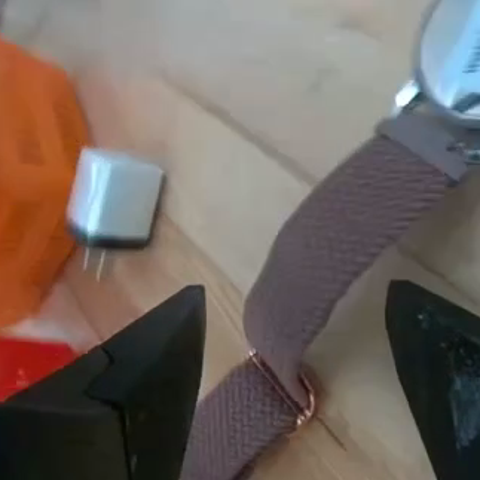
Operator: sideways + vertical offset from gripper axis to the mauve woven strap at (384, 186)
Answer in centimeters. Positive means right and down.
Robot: 1.8, -2.6
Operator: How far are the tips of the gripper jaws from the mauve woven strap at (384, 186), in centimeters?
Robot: 3.3
